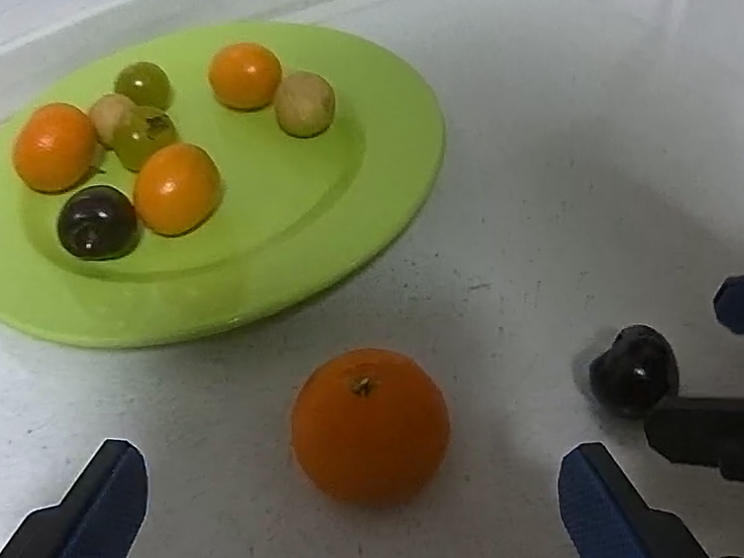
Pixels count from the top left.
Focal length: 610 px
An instruction says 'move ___ from the plum to reach the orange at pixel (370, 427)' in the camera's view. Which word would make it wrong, right or left?
Answer: right
Which direction should the plum be nudged, right or left, to bring it sideways toward the orange at pixel (370, 427) in the picture?
Answer: left
